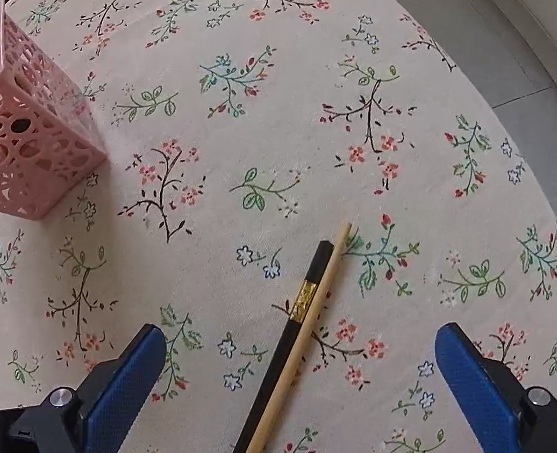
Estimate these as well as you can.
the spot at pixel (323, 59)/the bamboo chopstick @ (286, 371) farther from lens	The spot at pixel (323, 59).
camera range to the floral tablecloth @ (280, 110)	7.1 inches.
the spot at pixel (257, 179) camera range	6.8 inches.
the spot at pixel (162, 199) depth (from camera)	6.8 inches.
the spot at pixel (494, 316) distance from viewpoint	6.1 inches.
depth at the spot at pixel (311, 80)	7.2 inches.
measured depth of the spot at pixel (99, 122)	7.3 inches.
